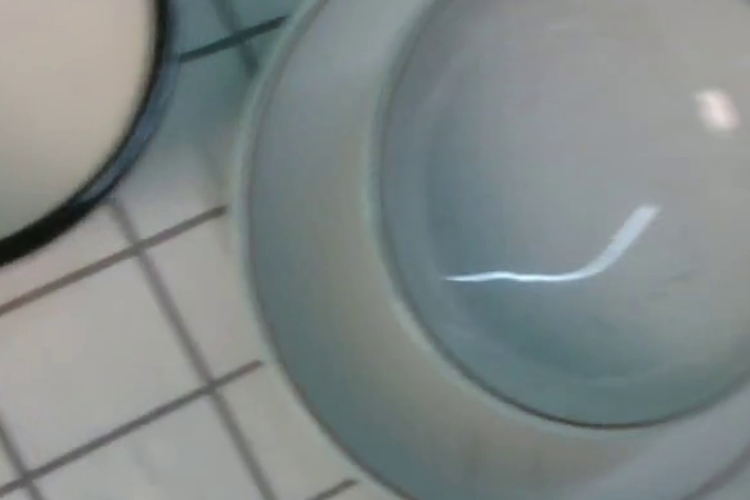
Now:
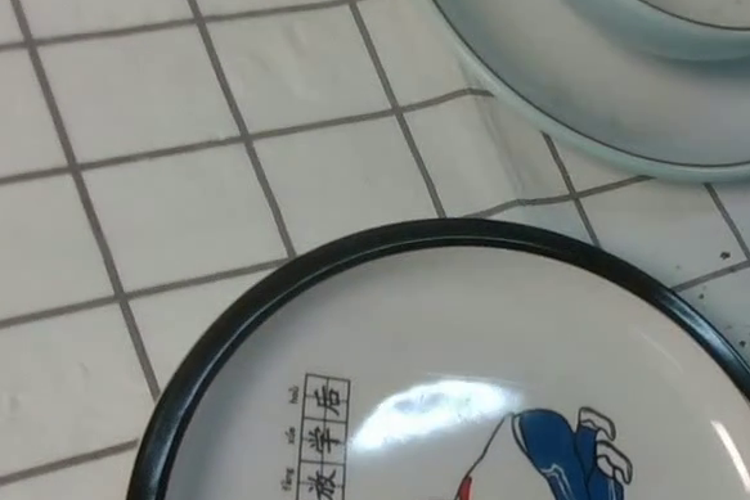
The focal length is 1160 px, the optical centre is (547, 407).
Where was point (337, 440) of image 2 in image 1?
out of view
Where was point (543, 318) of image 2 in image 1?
out of view
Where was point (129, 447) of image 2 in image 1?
out of view
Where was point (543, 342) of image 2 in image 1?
out of view
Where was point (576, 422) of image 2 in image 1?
out of view
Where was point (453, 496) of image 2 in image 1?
out of view
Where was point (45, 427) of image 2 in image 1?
out of view
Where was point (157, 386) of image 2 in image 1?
out of view
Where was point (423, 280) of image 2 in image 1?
out of view
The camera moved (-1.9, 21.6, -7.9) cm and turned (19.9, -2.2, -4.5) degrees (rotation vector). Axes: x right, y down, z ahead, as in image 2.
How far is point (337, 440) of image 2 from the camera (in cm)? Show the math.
Match in image 1: out of view, so can't triangulate
Depth by eye ≈ 30.5 cm
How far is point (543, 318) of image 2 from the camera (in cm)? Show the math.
Match in image 1: out of view, so can't triangulate
Depth by eye ≈ 33.6 cm
